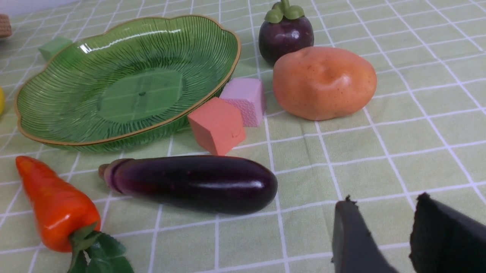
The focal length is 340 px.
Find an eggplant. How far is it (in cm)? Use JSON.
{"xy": [215, 184], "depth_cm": 24.4}
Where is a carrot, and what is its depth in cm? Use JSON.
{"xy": [66, 214], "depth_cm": 24.7}
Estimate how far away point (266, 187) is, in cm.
24.4
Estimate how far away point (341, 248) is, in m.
0.09
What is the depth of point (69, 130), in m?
0.37
